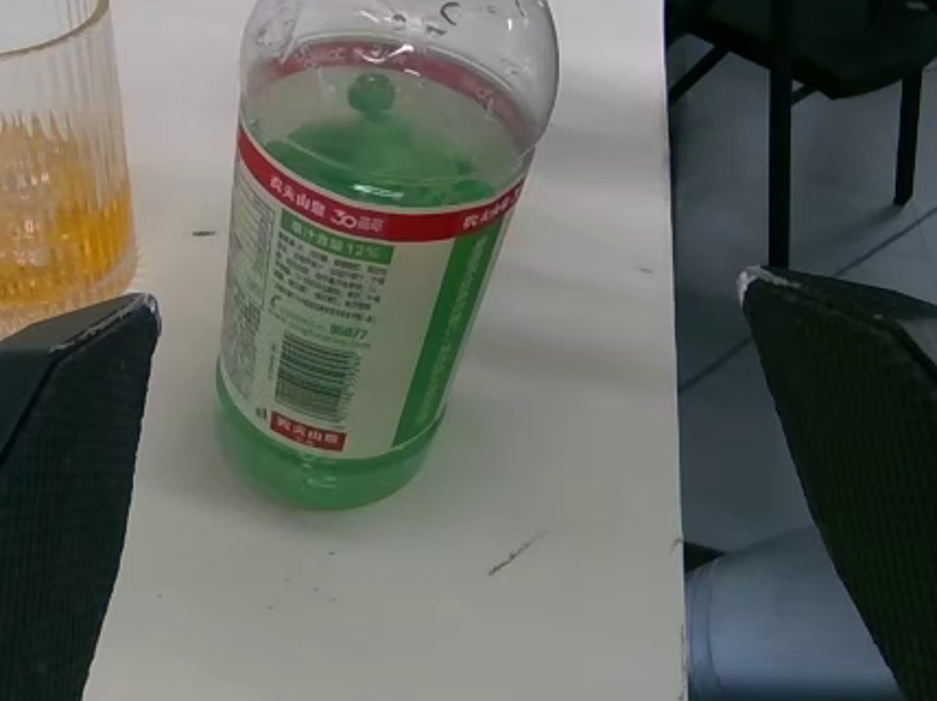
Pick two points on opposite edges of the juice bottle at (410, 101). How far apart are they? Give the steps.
True size ≈ 6.1 cm
Endpoints: (242, 79), (548, 120)
Size in pixels = √((548 − 242)² + (120 − 79)²) = 309 px
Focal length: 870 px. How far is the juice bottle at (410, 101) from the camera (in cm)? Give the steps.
Depth = focal length × true size / size in pixels = 870 × 6.1 / 309 = 17.2 cm
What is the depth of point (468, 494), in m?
0.228
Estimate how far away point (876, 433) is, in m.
0.075
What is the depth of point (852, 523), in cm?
7.9
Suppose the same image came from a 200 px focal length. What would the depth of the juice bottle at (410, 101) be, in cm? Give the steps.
Depth = focal length × true size / size in pixels = 200 × 6.1 / 309 = 3.9 cm
